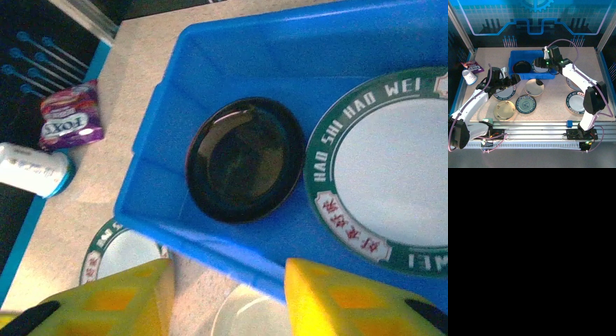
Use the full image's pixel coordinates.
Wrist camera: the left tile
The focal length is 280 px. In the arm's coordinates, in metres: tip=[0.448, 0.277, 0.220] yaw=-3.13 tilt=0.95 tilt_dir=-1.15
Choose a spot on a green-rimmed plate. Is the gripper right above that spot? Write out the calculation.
Green-rimmed plate: at (392, 190)
Going straight down, the gripper lands at: (331, 277)
Offset right in the image: about 0.063 m
Offset up in the image: about 0.071 m
Image right, in the arm's axes = (cos(yaw), sin(yaw)) = (cos(-3.13), sin(-3.13)) = (-1.000, -0.012)
Image up, in the arm's axes = (-sin(yaw), cos(yaw)) = (0.012, -1.000)
Move = offset right * image right + offset up * image up = 0.063 * (-1.000, -0.012) + 0.071 * (0.012, -1.000) = (-0.062, -0.072) m
Target = tip + move = (0.448, 0.277) + (-0.062, -0.072) = (0.386, 0.205) m
Length of the move = sqrt((-0.062)^2 + (-0.072)^2) = 0.095 m
Lined up (within 0.02 m)? 0.095 >= 0.02, so no
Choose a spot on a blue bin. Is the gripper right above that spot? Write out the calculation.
Blue bin: at (211, 63)
Going straight down, the gripper lands at: (331, 277)
Offset right in the image: about -0.102 m
Offset up in the image: about 0.257 m
Image right, in the arm's axes = (cos(yaw), sin(yaw)) = (cos(-3.13), sin(-3.13)) = (-1.000, -0.012)
Image up, in the arm's axes = (-sin(yaw), cos(yaw)) = (0.012, -1.000)
Move = offset right * image right + offset up * image up = -0.102 * (-1.000, -0.012) + 0.257 * (0.012, -1.000) = (0.105, -0.256) m
Target = tip + move = (0.448, 0.277) + (0.105, -0.256) = (0.553, 0.021) m
Length of the move = sqrt(0.105^2 + (-0.256)^2) = 0.277 m
Lined up (within 0.02 m)? 0.277 >= 0.02, so no
